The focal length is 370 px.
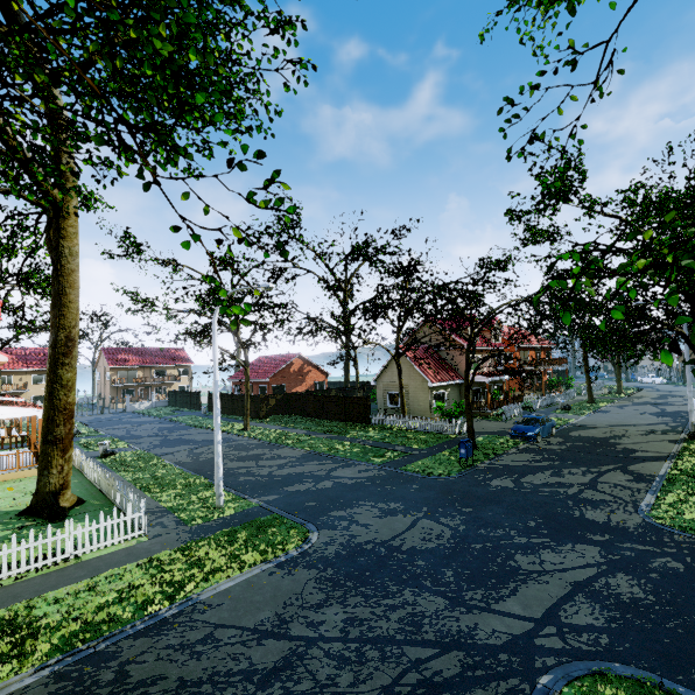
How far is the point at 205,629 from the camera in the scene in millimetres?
7876

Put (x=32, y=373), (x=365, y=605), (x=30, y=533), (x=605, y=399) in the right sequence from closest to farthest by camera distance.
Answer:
(x=365, y=605), (x=30, y=533), (x=605, y=399), (x=32, y=373)

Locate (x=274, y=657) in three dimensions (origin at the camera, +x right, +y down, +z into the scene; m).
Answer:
(-1.37, 5.83, 7.01)

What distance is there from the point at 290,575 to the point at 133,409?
173 feet

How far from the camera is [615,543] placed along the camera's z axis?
10.5m

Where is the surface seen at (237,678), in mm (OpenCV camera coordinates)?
(-1937, 5838, 6577)

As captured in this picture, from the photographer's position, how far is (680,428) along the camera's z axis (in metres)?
25.6

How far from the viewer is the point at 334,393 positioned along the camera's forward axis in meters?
44.9

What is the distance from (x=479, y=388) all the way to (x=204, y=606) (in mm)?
32846

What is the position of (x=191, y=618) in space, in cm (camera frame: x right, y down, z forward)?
(-342, 598, 824)

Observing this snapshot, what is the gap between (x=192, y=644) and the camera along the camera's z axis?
746 cm

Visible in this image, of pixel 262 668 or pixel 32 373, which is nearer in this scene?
pixel 262 668

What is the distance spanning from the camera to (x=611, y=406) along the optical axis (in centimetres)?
3765

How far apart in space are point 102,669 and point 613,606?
10.3 m

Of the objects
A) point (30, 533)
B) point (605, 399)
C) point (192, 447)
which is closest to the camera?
point (30, 533)

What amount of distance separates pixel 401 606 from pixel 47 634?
296 inches

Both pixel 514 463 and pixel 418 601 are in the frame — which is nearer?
pixel 418 601

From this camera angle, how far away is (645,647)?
677 cm

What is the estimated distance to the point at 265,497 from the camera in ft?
51.6

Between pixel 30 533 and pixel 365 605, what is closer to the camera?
pixel 365 605

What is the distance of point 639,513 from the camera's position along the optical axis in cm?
1238

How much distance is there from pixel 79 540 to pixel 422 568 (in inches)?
395

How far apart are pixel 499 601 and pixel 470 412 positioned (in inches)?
562
